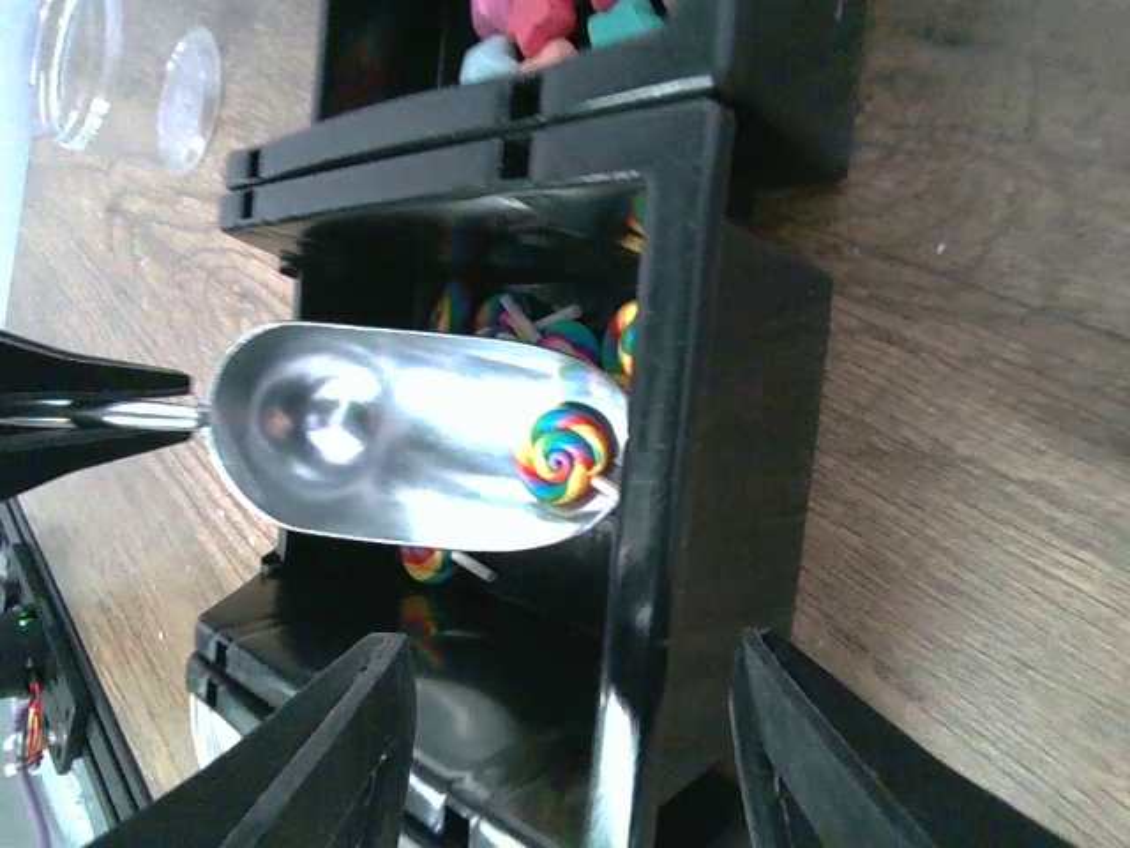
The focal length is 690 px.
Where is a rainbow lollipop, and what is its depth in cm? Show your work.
Location: (571, 449)
Edges: (556, 407), (575, 502)
Span in the image = √((575 − 556)² + (502 − 407)²) = 97 px
Physical span ≈ 2.4 cm
Distance = focal length × physical span ÷ span in the image = 690 × 2.4 ÷ 97 = 17.1 cm
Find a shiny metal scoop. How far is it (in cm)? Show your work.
Location: (362, 433)
Edges: (405, 543), (426, 334)
Span in the image = √((426 − 405)² + (543 − 334)²) = 210 px
Physical span ≈ 5.7 cm
Distance = focal length × physical span ÷ span in the image = 690 × 5.7 ÷ 210 = 18.7 cm
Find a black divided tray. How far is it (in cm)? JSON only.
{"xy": [774, 60], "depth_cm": 10.1}
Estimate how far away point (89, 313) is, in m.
0.476
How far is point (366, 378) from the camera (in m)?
0.191
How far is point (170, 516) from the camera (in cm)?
38.6
